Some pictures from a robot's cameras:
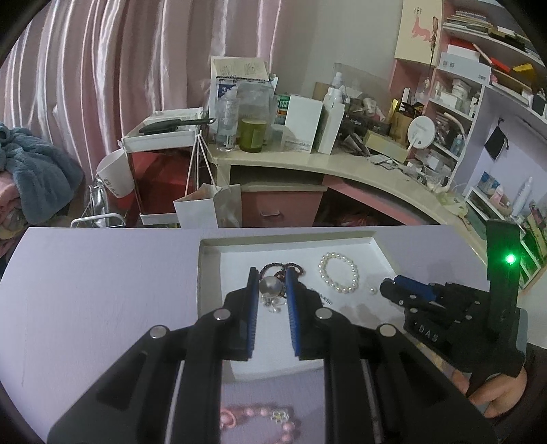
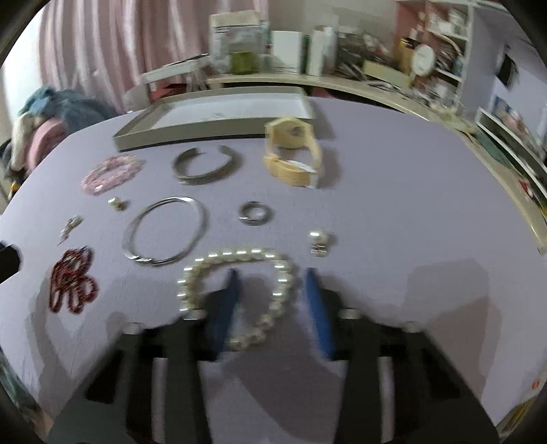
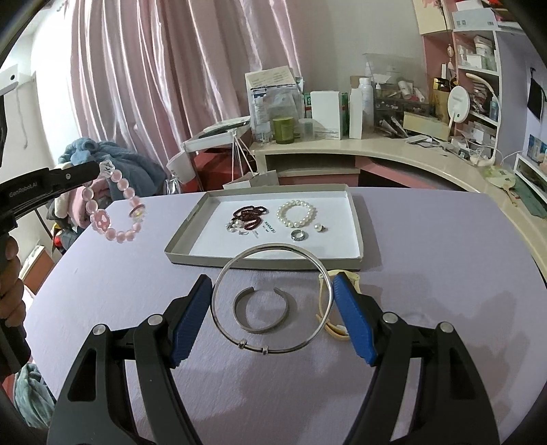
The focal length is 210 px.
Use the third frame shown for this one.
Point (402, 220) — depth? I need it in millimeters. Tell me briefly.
321 mm or so.

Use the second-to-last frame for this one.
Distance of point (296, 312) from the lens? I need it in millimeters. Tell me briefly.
Roughly 115 mm from the viewpoint.

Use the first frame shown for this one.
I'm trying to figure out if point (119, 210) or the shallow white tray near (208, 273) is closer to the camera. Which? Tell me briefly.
The nearer one is the shallow white tray near (208, 273).

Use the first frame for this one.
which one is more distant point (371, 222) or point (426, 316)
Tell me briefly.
I think point (371, 222).

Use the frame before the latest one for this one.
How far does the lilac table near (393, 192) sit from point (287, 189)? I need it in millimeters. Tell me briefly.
110 mm

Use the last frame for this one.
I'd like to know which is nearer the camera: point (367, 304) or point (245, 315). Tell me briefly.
Point (367, 304) is nearer the lens.

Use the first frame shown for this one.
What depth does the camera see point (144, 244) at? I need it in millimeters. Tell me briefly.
Estimated at 282 mm.

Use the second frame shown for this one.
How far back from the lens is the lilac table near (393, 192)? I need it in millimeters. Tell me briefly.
Around 188 mm.

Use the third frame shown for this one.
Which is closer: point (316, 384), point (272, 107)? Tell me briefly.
Point (316, 384) is closer to the camera.

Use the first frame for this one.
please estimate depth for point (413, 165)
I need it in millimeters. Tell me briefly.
I'd estimate 783 mm.

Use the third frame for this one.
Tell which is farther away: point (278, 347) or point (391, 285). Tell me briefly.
The farther one is point (391, 285).

